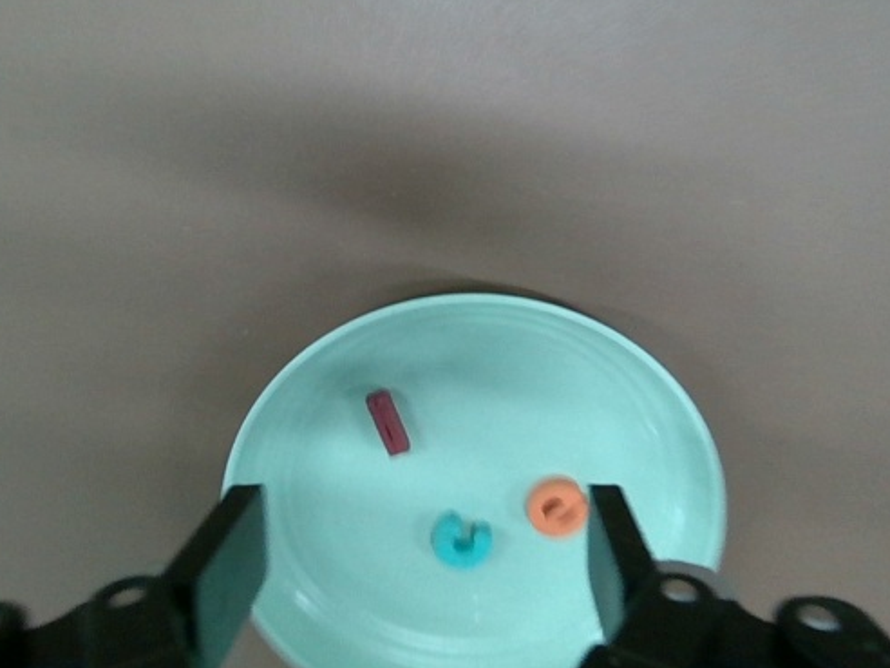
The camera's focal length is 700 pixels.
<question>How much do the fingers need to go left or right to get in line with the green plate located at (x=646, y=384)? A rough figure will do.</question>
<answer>8 cm to the right</answer>
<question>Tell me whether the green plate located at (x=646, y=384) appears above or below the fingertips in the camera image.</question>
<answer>above</answer>
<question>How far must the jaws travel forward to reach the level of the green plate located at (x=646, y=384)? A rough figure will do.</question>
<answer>11 cm</answer>
